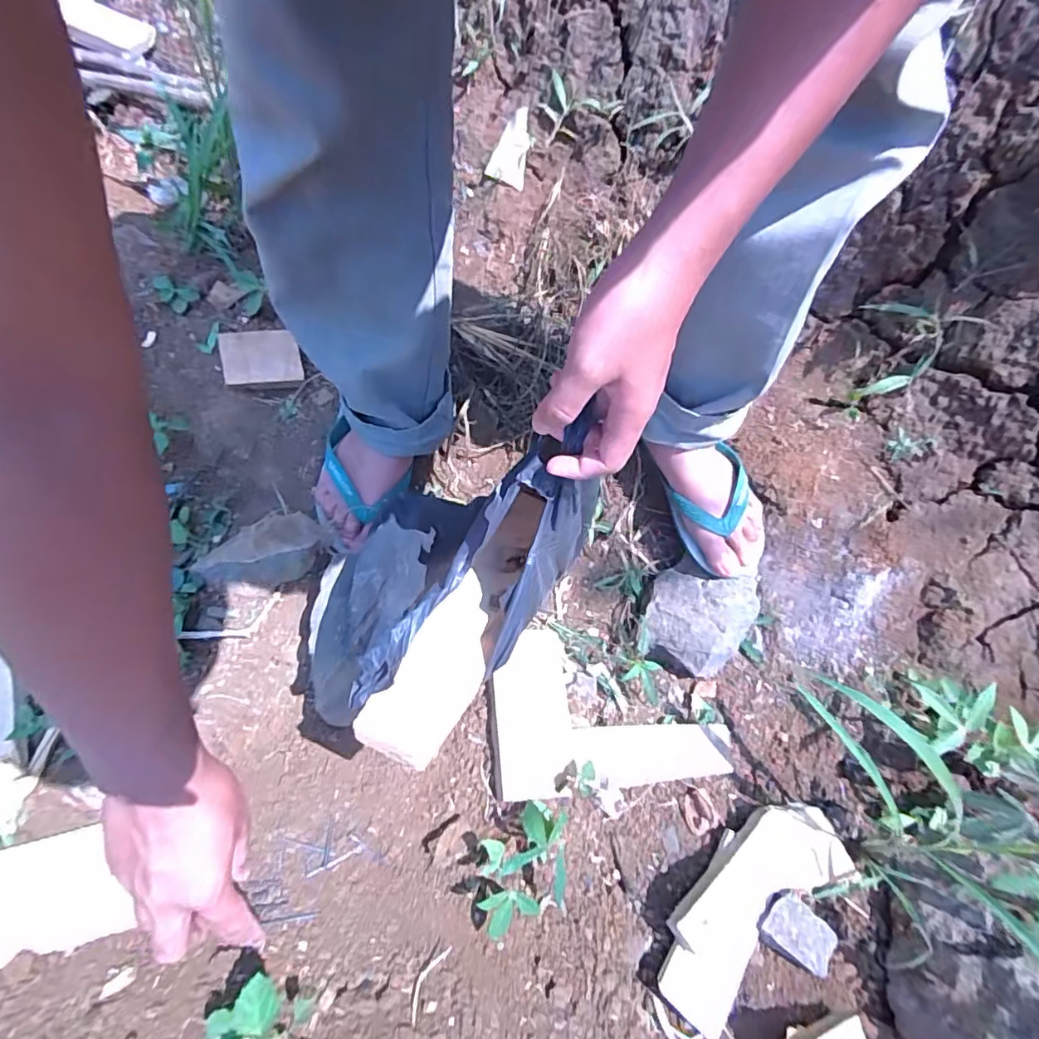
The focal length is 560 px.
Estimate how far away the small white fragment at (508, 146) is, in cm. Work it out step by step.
Endpoints: (527, 107), (496, 181)
Actual size ≈ 12.3 cm
Size in the image = √((527 - 496)² + (181 - 107)²) = 80 px
Depth = focal length × actual size / size in the image = 560 × 12.3 / 80 = 86.1 cm
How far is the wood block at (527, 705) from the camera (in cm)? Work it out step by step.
Endpoints: (529, 628), (543, 800)
Actual size ≈ 17.5 cm
Size in the image = √((543 - 529)² + (800 - 628)²) = 173 px
Depth = focal length × actual size / size in the image = 560 × 17.5 / 173 = 56.6 cm
